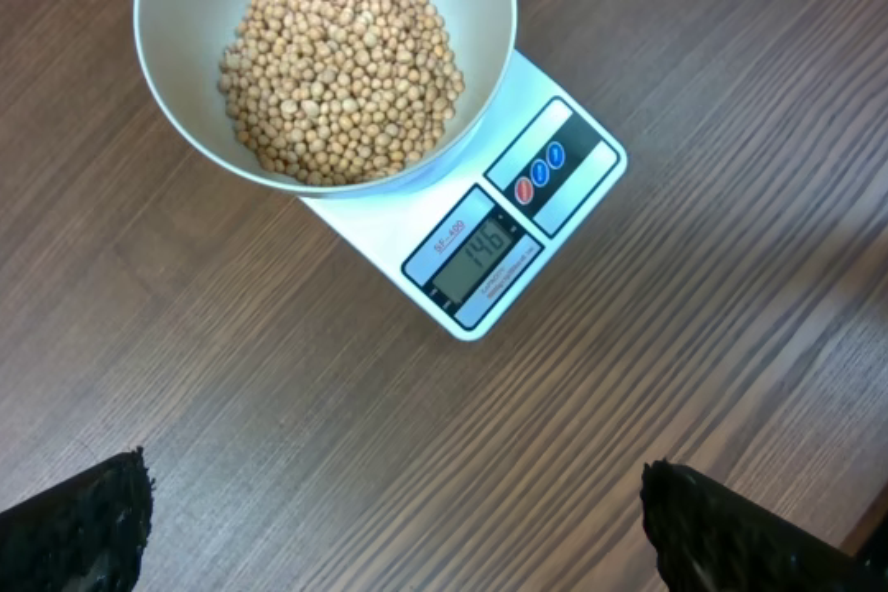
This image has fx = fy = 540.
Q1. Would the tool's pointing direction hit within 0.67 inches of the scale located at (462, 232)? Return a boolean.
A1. False

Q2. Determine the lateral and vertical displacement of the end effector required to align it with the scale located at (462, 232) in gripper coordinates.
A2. 1.2 inches right, 1.1 inches down

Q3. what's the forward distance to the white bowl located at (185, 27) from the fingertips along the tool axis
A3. About 8.4 inches

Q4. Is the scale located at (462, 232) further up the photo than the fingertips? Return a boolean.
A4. True

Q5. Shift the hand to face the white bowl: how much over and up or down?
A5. 4.2 inches left, 3.0 inches up

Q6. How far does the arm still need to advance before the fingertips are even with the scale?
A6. About 8.6 inches

